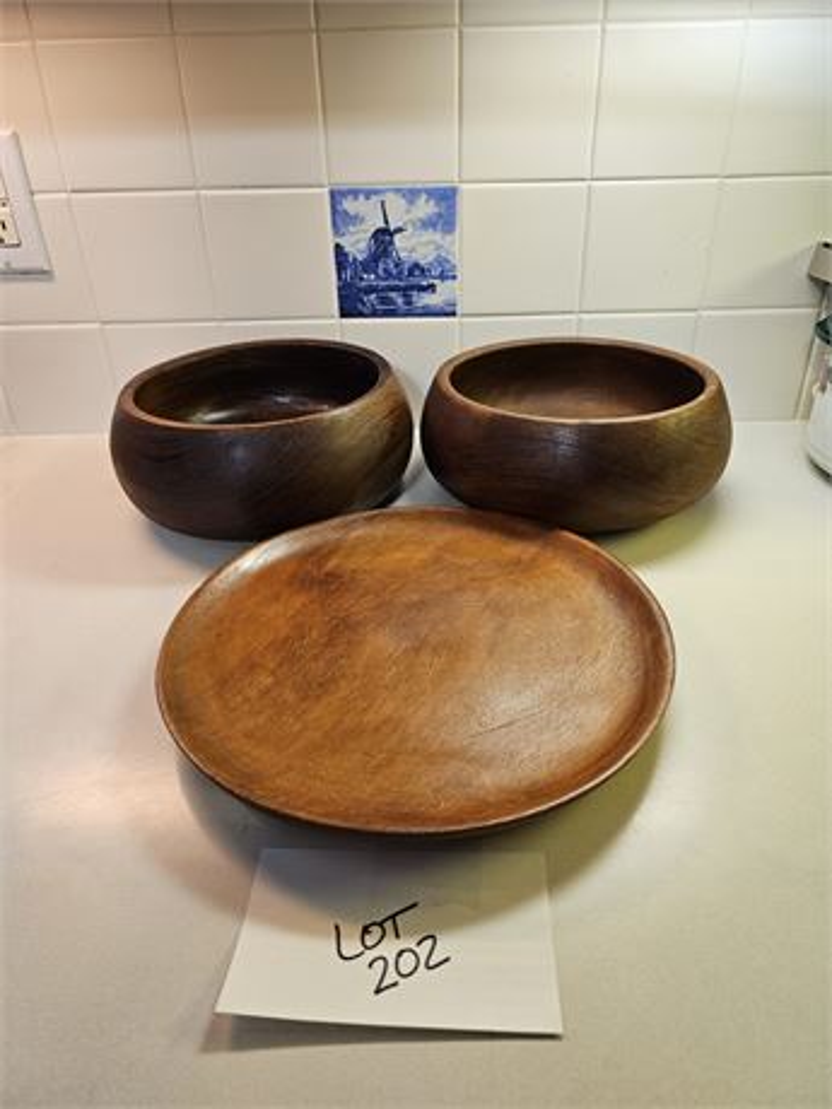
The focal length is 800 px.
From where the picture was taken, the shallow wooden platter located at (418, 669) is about 47.9 cm away.
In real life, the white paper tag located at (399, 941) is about 14.6 cm long.
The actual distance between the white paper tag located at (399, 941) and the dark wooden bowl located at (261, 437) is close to 32.5 cm.
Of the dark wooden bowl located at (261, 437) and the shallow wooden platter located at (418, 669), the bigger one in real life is the shallow wooden platter.
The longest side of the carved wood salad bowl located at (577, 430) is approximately 22.0 cm.
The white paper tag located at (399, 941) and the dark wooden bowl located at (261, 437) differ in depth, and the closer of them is the white paper tag.
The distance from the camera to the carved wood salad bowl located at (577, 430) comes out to 53.9 cm.
